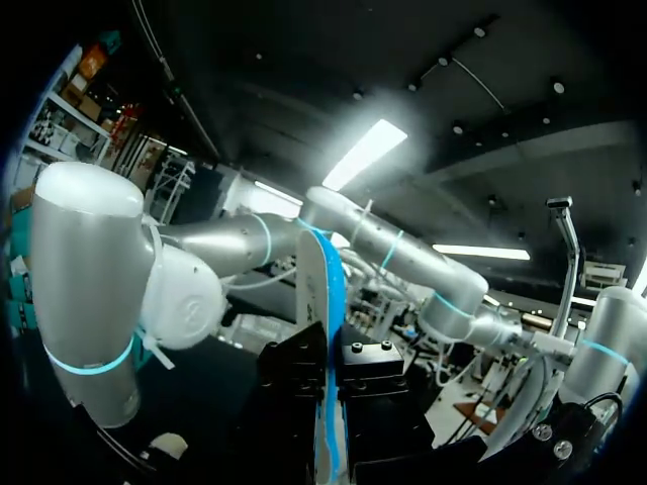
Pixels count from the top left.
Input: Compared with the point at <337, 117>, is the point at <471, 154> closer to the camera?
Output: yes
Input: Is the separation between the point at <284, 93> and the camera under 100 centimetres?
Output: no
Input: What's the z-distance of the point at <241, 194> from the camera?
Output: 475 centimetres
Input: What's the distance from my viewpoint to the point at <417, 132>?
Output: 208 centimetres
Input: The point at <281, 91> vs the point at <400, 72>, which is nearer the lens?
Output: the point at <400, 72>
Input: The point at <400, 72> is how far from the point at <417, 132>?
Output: 82 centimetres
